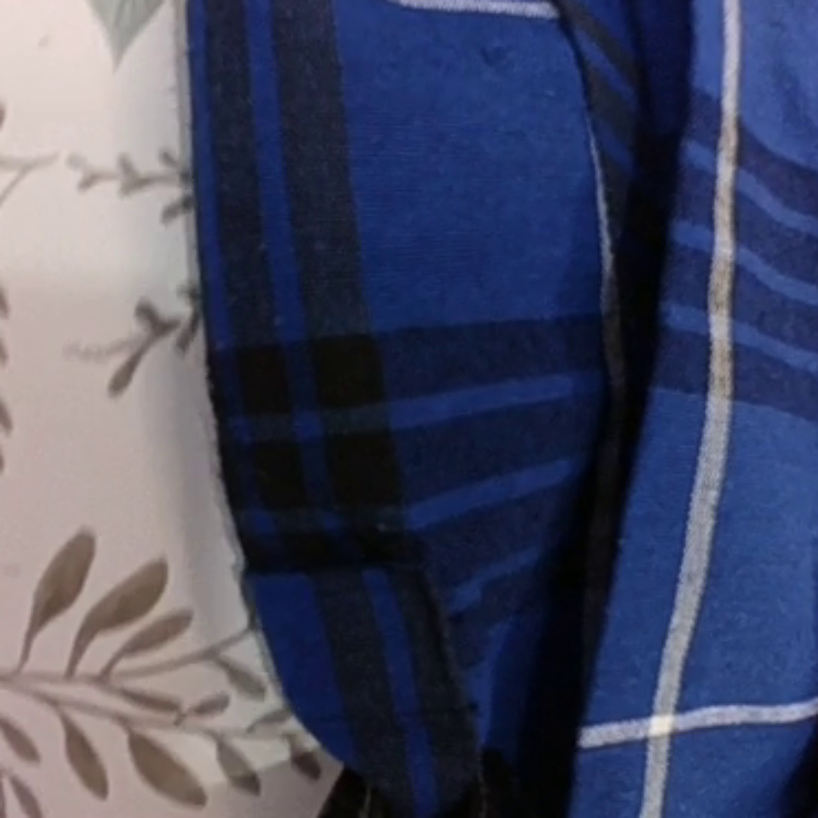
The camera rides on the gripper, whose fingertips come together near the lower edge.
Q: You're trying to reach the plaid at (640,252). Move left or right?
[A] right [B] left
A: [A]
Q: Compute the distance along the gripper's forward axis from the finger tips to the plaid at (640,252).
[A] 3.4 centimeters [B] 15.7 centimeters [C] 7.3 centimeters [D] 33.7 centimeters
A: [A]
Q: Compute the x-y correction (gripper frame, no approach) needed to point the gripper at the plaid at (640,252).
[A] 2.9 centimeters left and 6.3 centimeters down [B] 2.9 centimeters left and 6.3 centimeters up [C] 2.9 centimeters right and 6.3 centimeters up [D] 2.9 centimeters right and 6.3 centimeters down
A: [C]
